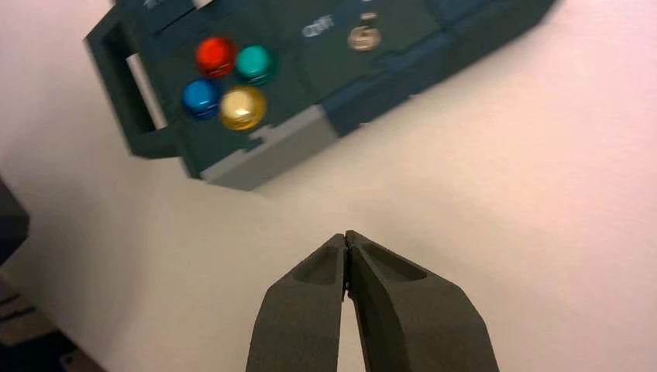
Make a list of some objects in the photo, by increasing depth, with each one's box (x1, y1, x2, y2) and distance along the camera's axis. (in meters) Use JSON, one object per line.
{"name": "black plastic part", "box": [322, 0, 555, 136], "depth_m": 0.213}
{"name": "black plastic part", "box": [87, 6, 179, 159], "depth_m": 0.273}

